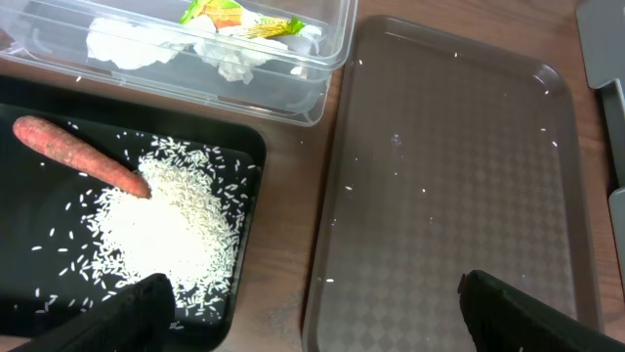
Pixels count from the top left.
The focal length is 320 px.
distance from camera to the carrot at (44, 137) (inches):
10.5
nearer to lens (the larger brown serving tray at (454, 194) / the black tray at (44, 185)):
black tray
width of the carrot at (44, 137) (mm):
22
